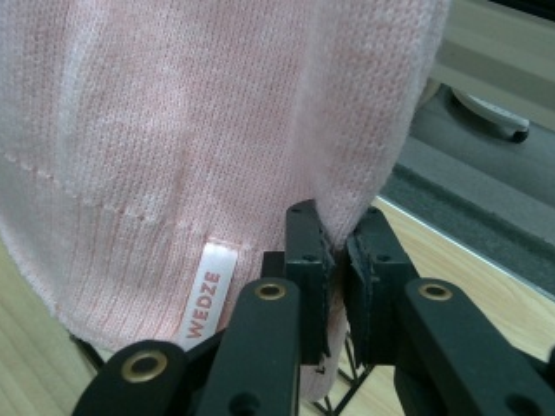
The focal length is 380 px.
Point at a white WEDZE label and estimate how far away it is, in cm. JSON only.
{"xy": [214, 273], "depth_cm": 14.2}
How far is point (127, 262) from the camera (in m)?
0.142
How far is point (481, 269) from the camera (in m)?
0.387
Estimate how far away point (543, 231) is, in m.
1.261
